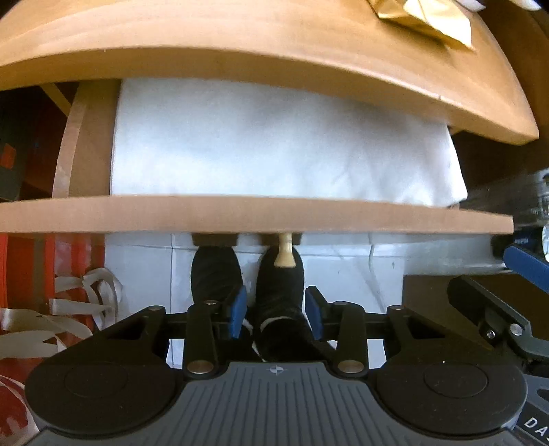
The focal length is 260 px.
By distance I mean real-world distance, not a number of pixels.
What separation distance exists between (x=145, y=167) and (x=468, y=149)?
36.0cm

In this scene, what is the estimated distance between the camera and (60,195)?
0.10m

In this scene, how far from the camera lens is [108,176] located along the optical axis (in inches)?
6.04

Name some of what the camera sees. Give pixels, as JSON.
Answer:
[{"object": "folded white cloth", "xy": [274, 144]}]

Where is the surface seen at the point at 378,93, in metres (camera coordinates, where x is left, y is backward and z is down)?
(-0.041, -0.086, -0.057)

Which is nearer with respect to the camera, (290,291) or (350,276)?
(290,291)

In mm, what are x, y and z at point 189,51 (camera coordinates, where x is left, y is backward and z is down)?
(27, -61, -57)

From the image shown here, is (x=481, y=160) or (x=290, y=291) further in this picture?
(x=290, y=291)

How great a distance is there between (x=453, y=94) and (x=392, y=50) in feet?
0.12

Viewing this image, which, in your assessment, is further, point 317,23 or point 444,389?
point 317,23

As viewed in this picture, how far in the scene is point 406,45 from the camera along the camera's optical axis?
7.3 cm

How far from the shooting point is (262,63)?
70 mm

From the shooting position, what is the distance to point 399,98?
87 millimetres

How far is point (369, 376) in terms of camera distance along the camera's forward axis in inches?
2.26

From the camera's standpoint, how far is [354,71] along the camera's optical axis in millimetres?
72

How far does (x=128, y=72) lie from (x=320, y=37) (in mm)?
68

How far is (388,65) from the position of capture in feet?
0.24

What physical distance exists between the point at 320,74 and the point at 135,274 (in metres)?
0.50
